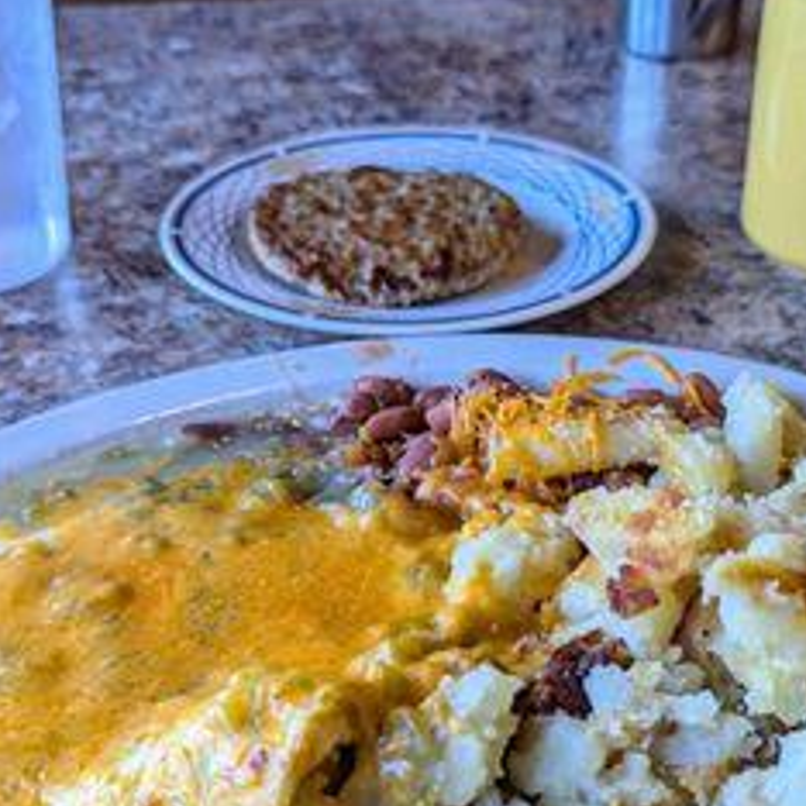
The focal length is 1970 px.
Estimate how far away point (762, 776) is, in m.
0.38
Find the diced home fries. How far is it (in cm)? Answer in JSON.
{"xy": [690, 687], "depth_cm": 39.8}
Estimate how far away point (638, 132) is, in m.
0.72
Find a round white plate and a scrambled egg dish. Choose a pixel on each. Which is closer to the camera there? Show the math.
Round white plate: at (521, 167), depth ~ 65.6 cm
Scrambled egg dish: at (318, 738), depth ~ 38.5 cm
Comparison: 38.5 < 65.6
Closer to the camera: scrambled egg dish
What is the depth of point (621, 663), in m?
0.40
